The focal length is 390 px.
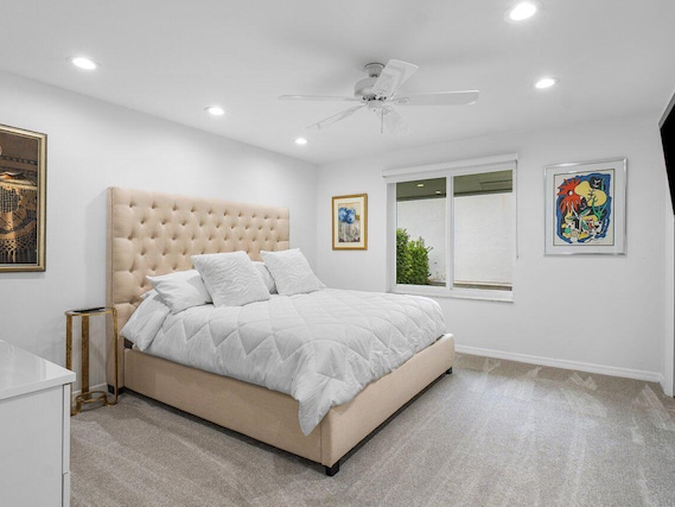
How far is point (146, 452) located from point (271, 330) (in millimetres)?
1007

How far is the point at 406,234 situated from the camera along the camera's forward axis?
16.3ft

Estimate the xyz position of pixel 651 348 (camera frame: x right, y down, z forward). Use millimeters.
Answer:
(2815, 849, 3399)

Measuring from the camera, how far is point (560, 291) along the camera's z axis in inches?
150

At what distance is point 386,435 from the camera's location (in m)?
2.48

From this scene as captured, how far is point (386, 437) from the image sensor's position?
2.45 metres

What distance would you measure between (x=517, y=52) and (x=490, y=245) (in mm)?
2423

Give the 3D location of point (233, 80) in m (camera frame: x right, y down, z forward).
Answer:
(-0.75, -1.25, 2.80)

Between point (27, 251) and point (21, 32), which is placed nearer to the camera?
point (21, 32)

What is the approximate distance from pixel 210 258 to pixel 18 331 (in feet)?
4.53

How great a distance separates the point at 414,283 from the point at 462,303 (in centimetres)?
72

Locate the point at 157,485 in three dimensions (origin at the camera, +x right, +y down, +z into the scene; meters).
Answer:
(-0.92, 1.18, 1.99)

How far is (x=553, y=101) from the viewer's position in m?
3.17

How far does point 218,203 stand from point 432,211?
2.52 metres

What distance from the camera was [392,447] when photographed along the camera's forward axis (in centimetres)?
233

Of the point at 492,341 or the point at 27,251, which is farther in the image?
the point at 492,341

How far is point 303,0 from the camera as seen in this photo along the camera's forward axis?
1896 mm

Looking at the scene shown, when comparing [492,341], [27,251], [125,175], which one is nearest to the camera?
[27,251]

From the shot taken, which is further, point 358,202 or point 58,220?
point 358,202

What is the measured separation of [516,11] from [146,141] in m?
3.07

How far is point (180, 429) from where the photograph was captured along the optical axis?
8.48ft

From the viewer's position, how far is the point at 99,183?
10.5 feet

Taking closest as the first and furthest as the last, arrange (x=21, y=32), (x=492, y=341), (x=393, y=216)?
1. (x=21, y=32)
2. (x=492, y=341)
3. (x=393, y=216)
